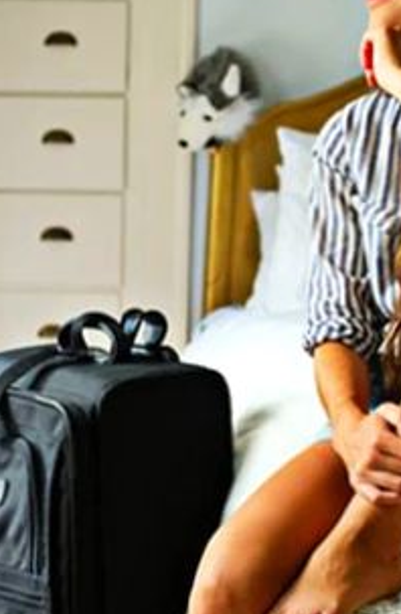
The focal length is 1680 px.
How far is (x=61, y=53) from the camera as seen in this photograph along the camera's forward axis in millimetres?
4006

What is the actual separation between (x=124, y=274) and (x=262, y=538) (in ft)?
7.82

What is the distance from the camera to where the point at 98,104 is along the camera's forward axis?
13.2 ft

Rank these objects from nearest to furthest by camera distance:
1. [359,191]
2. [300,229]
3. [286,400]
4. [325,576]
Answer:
[325,576], [359,191], [286,400], [300,229]

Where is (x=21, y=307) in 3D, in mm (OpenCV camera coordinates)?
(-433, 0, 4052)

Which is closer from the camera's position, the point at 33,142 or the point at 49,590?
the point at 49,590

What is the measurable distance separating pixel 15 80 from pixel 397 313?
92.2 inches

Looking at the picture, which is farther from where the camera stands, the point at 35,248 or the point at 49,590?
the point at 35,248

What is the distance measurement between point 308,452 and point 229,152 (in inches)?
87.4

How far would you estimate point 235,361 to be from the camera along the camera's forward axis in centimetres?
293

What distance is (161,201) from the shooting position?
4042 millimetres

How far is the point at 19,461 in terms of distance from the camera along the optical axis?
2.06 m

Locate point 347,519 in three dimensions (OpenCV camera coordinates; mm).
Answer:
(140, 203, 1597)

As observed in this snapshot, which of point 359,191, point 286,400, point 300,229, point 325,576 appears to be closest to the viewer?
point 325,576

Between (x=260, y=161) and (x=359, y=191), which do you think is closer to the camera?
(x=359, y=191)

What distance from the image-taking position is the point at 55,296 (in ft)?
13.3

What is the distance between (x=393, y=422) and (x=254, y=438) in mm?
667

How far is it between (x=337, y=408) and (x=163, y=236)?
232 centimetres

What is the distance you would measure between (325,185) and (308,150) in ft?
6.37

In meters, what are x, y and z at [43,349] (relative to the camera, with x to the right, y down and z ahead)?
(-0.21, 0.06, 2.25)

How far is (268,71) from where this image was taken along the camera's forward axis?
4.06m

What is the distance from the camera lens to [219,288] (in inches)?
157

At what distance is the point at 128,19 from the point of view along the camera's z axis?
13.1ft
